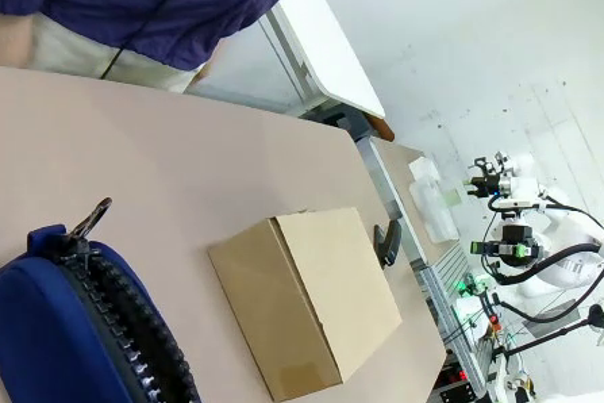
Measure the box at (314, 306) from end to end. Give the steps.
True span ≈ 17.8 cm
Edges: (276, 216), (346, 379)
Span in pixels = √((346 - 276)² + (379 - 216)²) = 177 px
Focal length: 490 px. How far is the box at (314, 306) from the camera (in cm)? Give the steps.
Depth = focal length × true span / span in pixels = 490 × 17.8 / 177 = 49.3 cm
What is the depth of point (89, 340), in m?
0.258
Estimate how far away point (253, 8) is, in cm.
56.8
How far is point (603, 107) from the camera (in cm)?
285.4
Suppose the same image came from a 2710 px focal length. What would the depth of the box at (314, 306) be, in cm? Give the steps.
Depth = focal length × true span / span in pixels = 2710 × 17.8 / 177 = 272.5 cm
